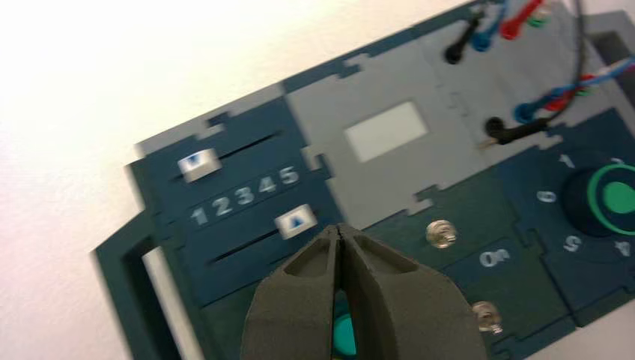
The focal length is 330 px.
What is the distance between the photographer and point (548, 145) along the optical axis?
0.689ft

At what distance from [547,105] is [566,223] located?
75 mm

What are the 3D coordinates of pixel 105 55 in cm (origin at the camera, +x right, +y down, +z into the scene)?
(-19.9, -11.9, 30.3)

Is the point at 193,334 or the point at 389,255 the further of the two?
the point at 193,334

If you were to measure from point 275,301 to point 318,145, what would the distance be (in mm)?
140

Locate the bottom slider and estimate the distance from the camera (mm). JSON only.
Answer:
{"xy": [294, 221], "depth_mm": 195}

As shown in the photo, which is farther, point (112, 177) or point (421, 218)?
point (112, 177)

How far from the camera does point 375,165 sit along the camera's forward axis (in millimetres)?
204

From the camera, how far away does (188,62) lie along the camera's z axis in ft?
0.995

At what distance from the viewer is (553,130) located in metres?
0.212

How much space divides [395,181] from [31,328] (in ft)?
1.022

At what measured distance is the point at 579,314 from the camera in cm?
19.4

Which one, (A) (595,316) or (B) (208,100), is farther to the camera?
(B) (208,100)

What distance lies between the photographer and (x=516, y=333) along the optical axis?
0.625ft

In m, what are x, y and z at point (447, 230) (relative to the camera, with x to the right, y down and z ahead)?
(0.080, 0.030, 0.198)

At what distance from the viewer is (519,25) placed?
21.6 cm

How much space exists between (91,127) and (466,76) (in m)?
0.314

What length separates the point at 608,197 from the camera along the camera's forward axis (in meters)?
0.186

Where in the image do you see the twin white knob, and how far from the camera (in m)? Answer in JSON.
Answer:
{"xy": [197, 163], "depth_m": 0.187}
